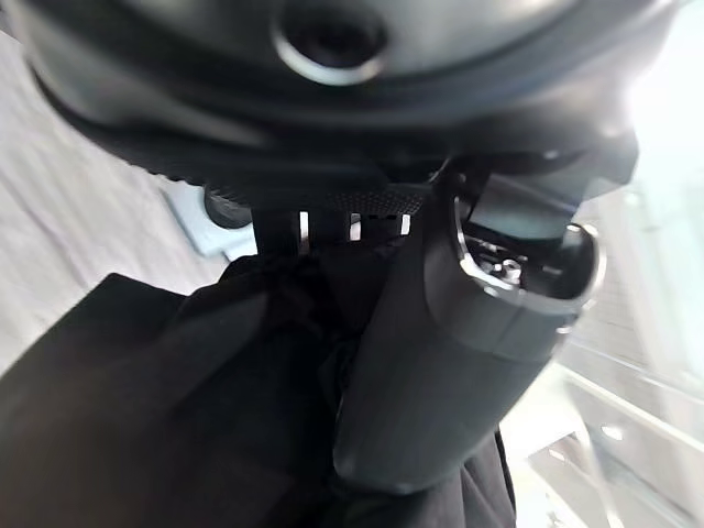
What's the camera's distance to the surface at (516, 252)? It's about 7.0 cm away.
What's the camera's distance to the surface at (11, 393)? It's about 9.7 cm away.
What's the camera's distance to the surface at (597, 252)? It's about 7.2 cm away.
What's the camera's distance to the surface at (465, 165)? It's about 6.3 cm away.
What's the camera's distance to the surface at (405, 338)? It's about 7.3 cm away.
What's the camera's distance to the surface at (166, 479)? It's about 9.0 cm away.
